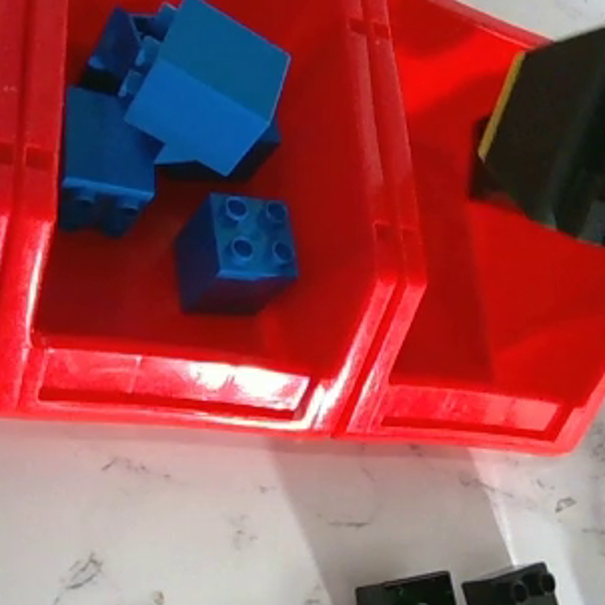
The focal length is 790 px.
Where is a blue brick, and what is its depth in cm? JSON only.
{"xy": [203, 89], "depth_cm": 23.3}
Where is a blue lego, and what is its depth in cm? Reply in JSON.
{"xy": [233, 253], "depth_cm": 27.1}
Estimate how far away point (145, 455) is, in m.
0.279
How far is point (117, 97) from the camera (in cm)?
28.7
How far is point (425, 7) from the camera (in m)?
0.318
